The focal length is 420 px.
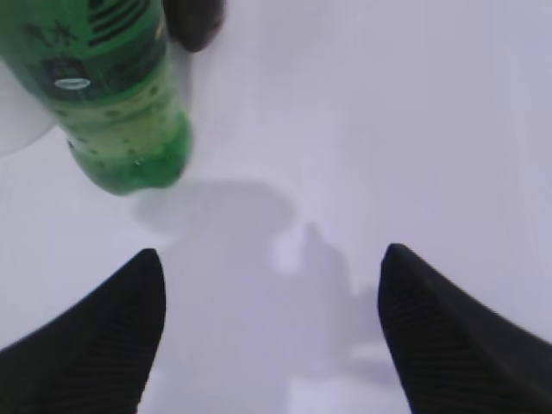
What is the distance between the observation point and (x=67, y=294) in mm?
166

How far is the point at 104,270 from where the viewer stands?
0.168 m

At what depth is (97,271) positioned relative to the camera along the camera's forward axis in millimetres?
168

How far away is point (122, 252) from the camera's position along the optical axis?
6.65 inches

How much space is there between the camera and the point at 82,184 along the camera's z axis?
0.607ft
